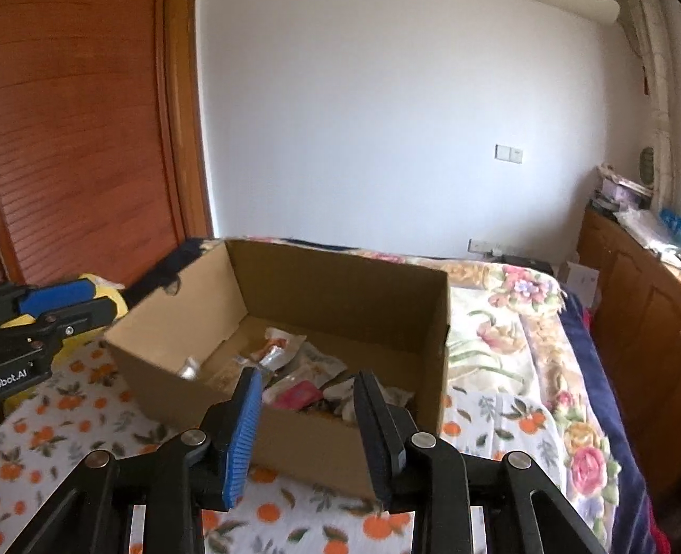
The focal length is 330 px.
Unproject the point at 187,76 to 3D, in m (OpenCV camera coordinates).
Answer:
(-0.934, -1.308, 1.631)

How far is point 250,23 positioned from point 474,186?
170.6 cm

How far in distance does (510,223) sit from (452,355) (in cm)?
135.5

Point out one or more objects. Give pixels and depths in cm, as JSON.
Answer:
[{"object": "pink wrapper", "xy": [300, 395], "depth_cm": 32.5}]

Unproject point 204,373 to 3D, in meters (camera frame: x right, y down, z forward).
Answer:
(-0.170, 0.121, 0.372)

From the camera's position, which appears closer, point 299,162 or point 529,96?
point 529,96

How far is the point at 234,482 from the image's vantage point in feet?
0.21

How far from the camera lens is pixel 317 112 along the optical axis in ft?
5.81

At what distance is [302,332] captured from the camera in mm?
456

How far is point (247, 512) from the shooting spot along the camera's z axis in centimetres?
22.5

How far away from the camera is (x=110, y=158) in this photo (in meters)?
0.76

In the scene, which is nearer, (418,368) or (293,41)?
(418,368)

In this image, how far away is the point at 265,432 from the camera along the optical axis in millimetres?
221

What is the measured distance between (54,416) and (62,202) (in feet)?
2.10

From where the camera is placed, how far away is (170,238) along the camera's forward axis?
110.7 centimetres

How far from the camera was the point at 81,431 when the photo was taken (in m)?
0.26

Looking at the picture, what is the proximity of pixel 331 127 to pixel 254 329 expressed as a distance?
1654mm

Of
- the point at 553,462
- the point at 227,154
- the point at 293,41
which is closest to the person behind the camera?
the point at 553,462
